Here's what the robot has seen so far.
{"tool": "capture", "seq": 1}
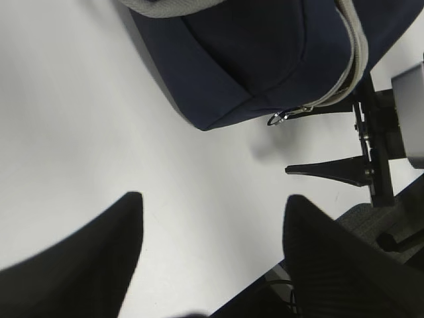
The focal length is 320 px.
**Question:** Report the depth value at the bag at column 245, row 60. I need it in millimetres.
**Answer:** 218 mm.

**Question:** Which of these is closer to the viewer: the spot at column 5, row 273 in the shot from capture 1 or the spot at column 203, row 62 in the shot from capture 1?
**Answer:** The spot at column 5, row 273 in the shot from capture 1.

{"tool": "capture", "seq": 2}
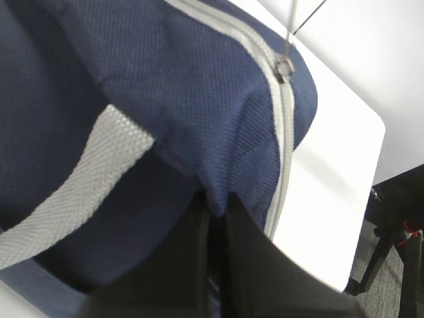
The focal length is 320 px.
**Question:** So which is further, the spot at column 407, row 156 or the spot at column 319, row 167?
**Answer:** The spot at column 407, row 156.

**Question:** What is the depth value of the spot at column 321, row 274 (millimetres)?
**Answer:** 363 mm.

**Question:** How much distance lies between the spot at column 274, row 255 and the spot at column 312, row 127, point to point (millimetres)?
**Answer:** 433 mm.

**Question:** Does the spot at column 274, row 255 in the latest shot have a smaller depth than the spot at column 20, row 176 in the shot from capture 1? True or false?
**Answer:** True.

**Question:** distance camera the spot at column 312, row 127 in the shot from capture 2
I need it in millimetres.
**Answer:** 486 mm.

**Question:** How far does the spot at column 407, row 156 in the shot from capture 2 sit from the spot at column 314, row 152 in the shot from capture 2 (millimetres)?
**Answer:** 331 mm.

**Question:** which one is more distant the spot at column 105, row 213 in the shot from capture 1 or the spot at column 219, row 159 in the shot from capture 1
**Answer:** The spot at column 219, row 159 in the shot from capture 1.

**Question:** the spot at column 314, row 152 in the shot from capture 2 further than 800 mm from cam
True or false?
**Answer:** False.

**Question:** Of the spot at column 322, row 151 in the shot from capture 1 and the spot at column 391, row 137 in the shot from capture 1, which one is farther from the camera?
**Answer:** The spot at column 322, row 151 in the shot from capture 1.

